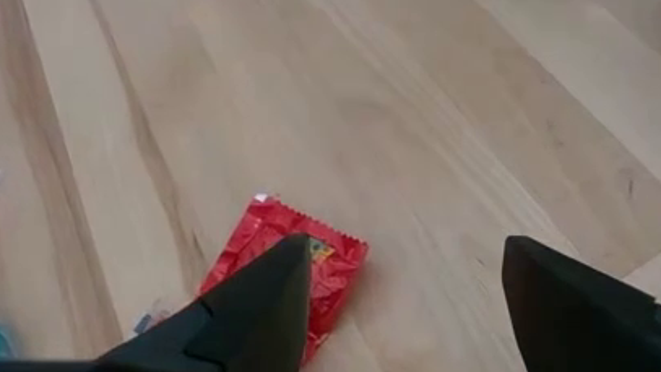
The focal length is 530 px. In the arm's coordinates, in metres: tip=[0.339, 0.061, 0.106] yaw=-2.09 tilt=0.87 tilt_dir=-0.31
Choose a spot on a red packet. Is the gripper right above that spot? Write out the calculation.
Red packet: pixel (270, 221)
Going straight down, the gripper lands at: (459, 340)
Error right in the picture ≈ -0.079 m
Error up in the picture ≈ 0.052 m
Picture right, in the arm's axes = (cos(yaw), sin(yaw)) = (cos(-2.09), sin(-2.09)) = (-0.496, -0.868)
Picture up, in the arm's axes = (-sin(yaw), cos(yaw)) = (0.868, -0.496)
Move = error right × picture right + error up × picture up = -0.079 × (-0.496, -0.868) + 0.052 × (0.868, -0.496) = (0.084, 0.043) m
New position = tip + move = (0.339, 0.061) + (0.084, 0.043) = (0.423, 0.104) m
Length of the move = √(0.084² + 0.043²) = 0.094 m
Lined up (within 0.02 m)? 0.094 ≥ 0.02, so no
